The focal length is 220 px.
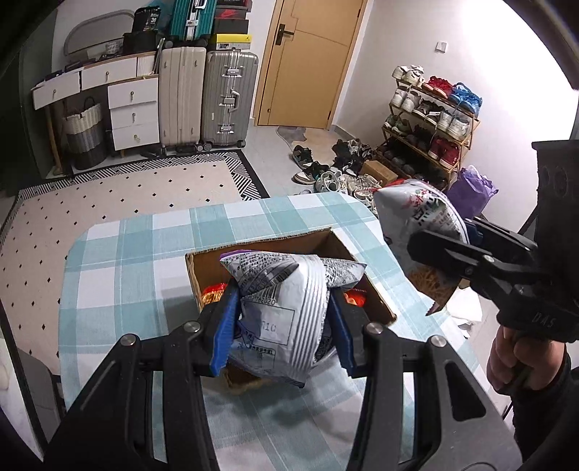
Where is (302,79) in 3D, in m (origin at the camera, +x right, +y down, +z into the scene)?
(0.198, -1.629, 2.041)

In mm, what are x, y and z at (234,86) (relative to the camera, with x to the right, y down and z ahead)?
(-380, -1080, 1411)

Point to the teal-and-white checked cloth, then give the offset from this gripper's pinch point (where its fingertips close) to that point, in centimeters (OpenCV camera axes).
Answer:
[126, 261], offset (-32.6, 3.2, 24.4)

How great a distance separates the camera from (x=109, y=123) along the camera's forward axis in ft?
3.965

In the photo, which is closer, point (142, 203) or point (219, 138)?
point (142, 203)

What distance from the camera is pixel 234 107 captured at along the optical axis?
153.6 cm

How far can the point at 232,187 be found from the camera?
146.8cm

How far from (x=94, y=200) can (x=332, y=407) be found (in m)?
1.652

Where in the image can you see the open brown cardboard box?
[376,300]

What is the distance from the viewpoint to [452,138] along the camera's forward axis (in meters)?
1.183

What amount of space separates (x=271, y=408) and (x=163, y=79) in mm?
1795

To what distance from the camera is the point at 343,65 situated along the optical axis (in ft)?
6.693

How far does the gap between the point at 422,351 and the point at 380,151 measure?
2.079m

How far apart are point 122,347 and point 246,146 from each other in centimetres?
201.4

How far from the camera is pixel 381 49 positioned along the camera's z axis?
167.1cm

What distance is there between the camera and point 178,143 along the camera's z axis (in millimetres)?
1572

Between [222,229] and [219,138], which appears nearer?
[222,229]

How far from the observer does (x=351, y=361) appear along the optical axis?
66mm

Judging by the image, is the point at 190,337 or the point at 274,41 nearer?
the point at 190,337
